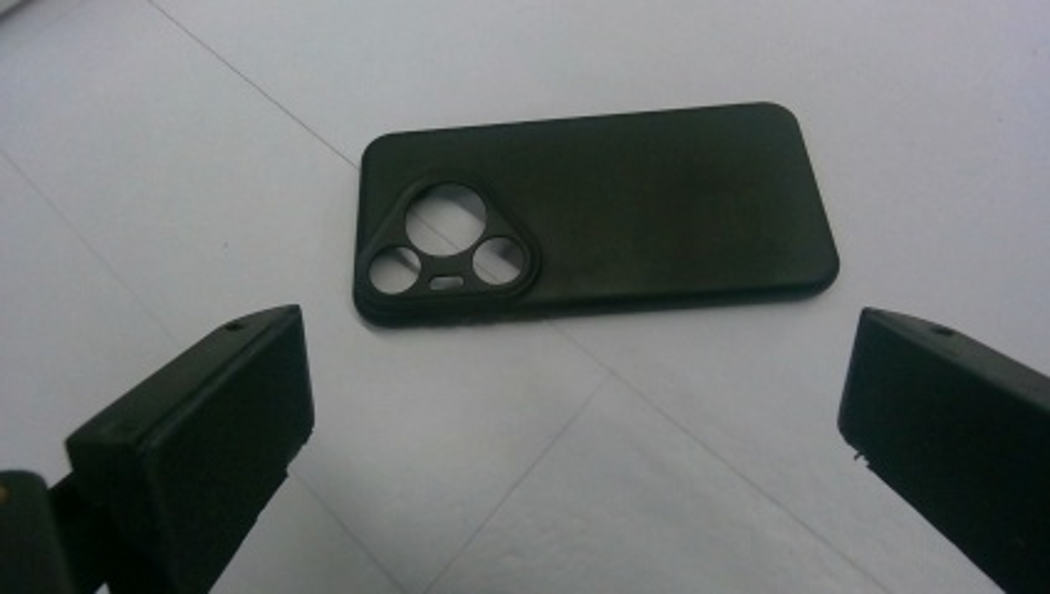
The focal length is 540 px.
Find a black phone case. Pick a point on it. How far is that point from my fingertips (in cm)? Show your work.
Where the fingertips would meet: pixel (566, 337), depth: about 11.2 cm
Black phone case: pixel (657, 209), depth: about 19.0 cm
Forward = object depth - fingertip depth = 19.0 - 11.2 = 7.8 cm
Right of the fingertips: about 3.8 cm
Down from the fingertips: about -4.0 cm
Distance = sqrt(forward^2 + right^2 + down^2) = sqrt(7.8^2 + 3.8^2 + (-4.0)^2) = 9.6 cm
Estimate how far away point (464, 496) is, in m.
0.167
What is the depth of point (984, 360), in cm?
7.2
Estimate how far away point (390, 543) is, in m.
0.163
